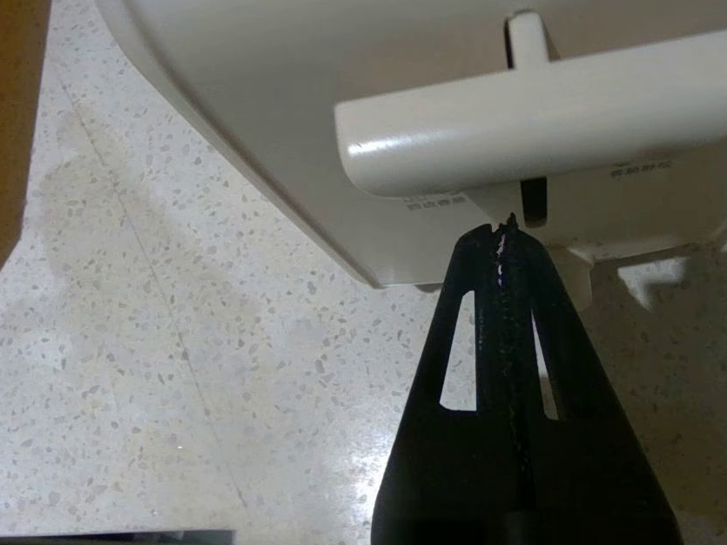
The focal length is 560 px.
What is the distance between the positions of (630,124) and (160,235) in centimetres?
23.7

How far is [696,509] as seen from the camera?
180mm

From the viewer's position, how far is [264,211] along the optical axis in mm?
256

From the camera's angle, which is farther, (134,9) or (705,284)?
(705,284)

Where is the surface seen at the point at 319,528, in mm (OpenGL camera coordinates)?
(-17, -99, -218)

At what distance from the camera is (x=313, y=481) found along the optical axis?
0.223m

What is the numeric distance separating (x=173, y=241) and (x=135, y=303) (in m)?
0.032

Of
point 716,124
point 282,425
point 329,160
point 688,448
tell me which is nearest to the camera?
point 716,124

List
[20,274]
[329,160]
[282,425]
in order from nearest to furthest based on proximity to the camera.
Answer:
[329,160] → [282,425] → [20,274]

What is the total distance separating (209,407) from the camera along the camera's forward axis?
24.2 centimetres

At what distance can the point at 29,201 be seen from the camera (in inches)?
11.54

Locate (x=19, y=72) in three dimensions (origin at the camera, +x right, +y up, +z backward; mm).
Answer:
(-178, 105, -316)

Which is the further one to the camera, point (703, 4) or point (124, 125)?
point (124, 125)

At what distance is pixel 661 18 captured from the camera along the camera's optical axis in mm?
74

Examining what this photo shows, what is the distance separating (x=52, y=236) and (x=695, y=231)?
277 mm

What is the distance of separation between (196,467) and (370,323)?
0.303ft

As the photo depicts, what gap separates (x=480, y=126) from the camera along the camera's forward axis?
0.240 ft

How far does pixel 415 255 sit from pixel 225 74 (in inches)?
3.24

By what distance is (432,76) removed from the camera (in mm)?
85

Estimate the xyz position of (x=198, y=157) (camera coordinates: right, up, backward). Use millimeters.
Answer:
(-77, 54, -273)

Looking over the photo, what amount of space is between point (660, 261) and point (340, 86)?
0.165 m

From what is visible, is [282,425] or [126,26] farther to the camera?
[282,425]

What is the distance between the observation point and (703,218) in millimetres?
139
